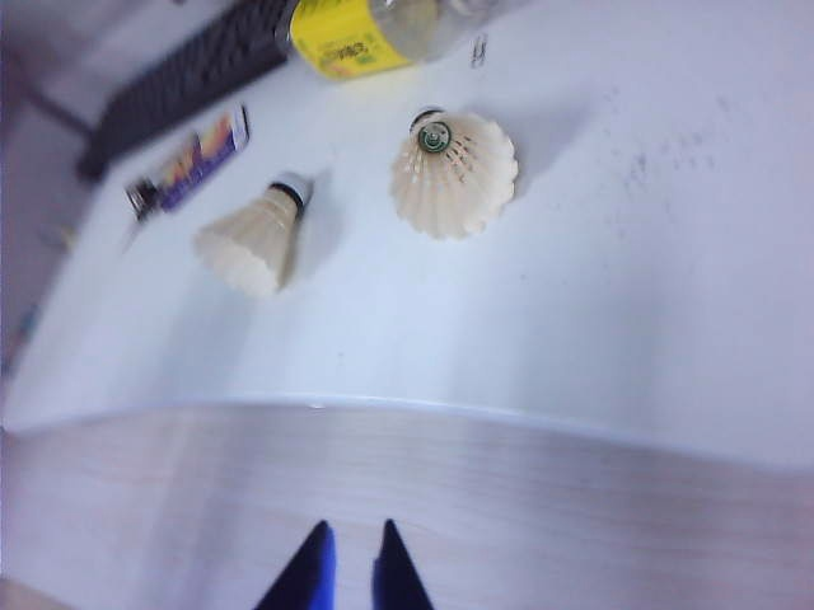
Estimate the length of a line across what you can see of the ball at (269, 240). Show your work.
Actual size ≈ 4.9 cm
Edges: (245, 204), (289, 268)
Size in pixels = √((289 - 245)² + (268 - 204)²) = 78 px
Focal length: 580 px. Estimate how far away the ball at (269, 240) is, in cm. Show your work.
Distance from the camera = focal length × actual size / size in pixels = 580 × 4.9 / 78 = 36.4 cm
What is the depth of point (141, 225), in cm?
56.3
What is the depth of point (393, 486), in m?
0.327
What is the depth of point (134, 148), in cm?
66.2
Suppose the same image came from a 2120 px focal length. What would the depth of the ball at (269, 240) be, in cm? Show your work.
Distance from the camera = focal length × actual size / size in pixels = 2120 × 4.9 / 78 = 133.2 cm
